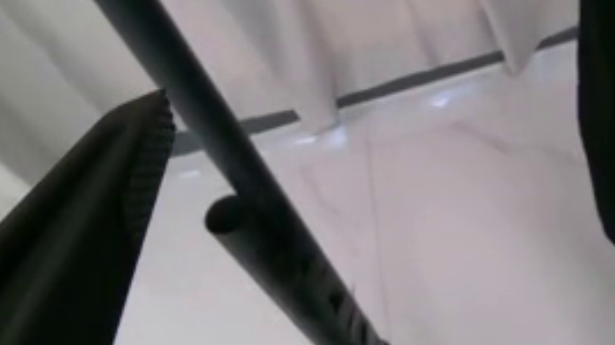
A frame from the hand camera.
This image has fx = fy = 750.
Q: I'm trying to tell which is farther from the camera, pixel 268,242 or pixel 434,24.
A: pixel 434,24
Q: I'm checking: pixel 360,249 further than 2.7 m from the camera?
A: no
Q: Work out how far pixel 401,203 is from the camera's viewpoint. Use m.
A: around 1.29 m
Q: Looking at this photo, what's the depth of pixel 549,54 in m?
A: around 1.35 m
